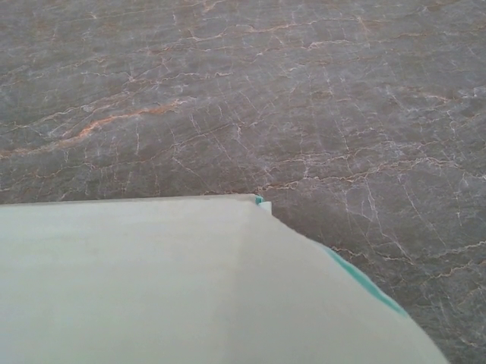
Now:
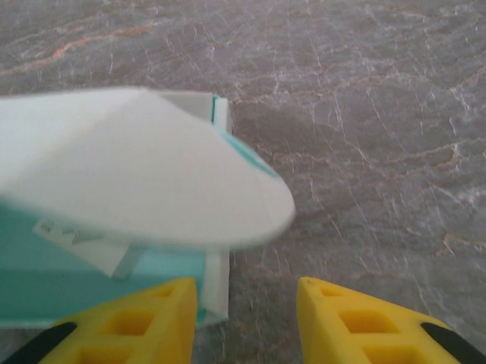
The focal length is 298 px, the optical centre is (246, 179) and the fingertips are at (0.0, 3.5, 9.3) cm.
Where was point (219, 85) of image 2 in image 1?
[248, 169]
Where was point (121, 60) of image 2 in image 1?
[147, 140]
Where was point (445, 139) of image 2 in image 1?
[485, 233]
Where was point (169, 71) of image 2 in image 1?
[196, 153]
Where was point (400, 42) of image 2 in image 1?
[424, 124]
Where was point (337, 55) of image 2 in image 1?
[364, 138]
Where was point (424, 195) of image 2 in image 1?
[474, 297]
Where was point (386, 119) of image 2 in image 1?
[421, 208]
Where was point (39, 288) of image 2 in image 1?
out of view
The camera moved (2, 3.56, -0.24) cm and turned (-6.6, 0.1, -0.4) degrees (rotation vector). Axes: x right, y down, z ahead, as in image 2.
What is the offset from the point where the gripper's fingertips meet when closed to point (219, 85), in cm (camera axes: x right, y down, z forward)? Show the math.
In image 1: (248, 169)
Lens distortion: small
Corrected for the turn = (248, 169) rotated by (6.6, -0.1, 0.4) degrees = (248, 134)
Disparity in y = 134 - 85 = 49 px
Pixels from centre = 134 - 179 = -45 px
Depth = (focal length * move down - pixels from centre * move ahead) / disparity = (298 * 3.56 - (-45) * (-0.24)) / 49 = (1060.88 - 10.8) / 49 = 1050.08 / 49 = 21.4 cm
Right of the camera = (x - centre x) * depth / focal length = (219 - 246) * 21.4 / 298 = -1.9 cm
Down from the camera = (y - centre y) * depth / focal length = (85 - 179) * 21.4 / 298 = -6.8 cm
Offset = (right, down, depth) - fingertips = (-1.9, -6.8, 21.4) - (0.0, 3.5, 9.3) = (-1.9, -10.3, 12.1) cm
Would the fingertips close on that exact spot? no
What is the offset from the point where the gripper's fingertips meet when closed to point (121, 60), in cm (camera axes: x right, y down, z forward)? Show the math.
In image 1: (147, 140)
Lens distortion: small
Corrected for the turn = (147, 140) rotated by (6.6, -0.1, 0.4) degrees = (145, 104)
Disparity in y = 104 - 60 = 44 px
Pixels from centre = 104 - 179 = -75 px
Depth = (focal length * move down - pixels from centre * move ahead) / disparity = (298 * 3.56 - (-75) * (-0.24)) / 44 = (1060.88 - 18) / 44 = 1042.88 / 44 = 23.7 cm
Right of the camera ≈ -10.0 cm
Down from the camera ≈ -9.6 cm
Offset = (right, down, depth) - fingertips = (-10.0, -9.6, 23.7) - (0.0, 3.5, 9.3) = (-10.0, -13.1, 14.4) cm
Would the fingertips close on that exact spot? no
